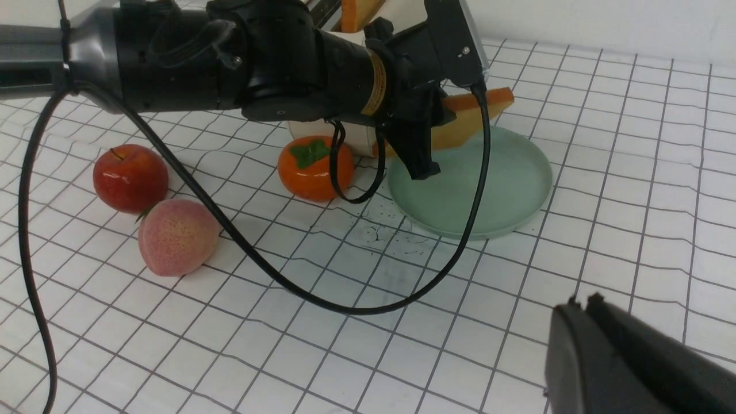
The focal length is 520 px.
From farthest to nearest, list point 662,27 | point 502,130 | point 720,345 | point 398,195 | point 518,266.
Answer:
point 662,27 > point 502,130 > point 398,195 > point 518,266 > point 720,345

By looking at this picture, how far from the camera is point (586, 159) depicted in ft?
2.01

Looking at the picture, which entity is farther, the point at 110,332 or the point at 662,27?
the point at 662,27

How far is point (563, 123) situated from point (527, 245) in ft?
0.68

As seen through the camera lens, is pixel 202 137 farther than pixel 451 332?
Yes

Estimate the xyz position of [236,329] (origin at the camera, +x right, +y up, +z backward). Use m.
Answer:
(-0.139, -0.111, -0.510)

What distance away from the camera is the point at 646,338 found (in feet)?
0.30

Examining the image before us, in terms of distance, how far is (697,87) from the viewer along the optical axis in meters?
0.68

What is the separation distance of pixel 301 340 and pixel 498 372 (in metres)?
0.18

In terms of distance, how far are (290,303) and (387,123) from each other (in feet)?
0.68

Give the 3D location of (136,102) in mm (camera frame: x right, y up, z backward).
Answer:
(-142, 67, -308)

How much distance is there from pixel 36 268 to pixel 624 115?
72.6cm

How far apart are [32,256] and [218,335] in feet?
0.92

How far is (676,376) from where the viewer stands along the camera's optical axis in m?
0.08

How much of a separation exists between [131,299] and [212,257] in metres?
0.09

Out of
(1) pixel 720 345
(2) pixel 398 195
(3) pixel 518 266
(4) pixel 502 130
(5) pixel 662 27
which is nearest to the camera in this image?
(1) pixel 720 345

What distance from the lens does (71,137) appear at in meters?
0.78

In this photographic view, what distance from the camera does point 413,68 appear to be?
41.9 centimetres

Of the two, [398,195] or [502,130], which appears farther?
[502,130]

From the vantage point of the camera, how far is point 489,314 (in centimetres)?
48.9

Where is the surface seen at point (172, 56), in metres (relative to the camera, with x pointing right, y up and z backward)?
(-0.118, 0.091, -0.298)

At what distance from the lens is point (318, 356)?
1.574 feet

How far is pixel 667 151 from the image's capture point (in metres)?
0.60
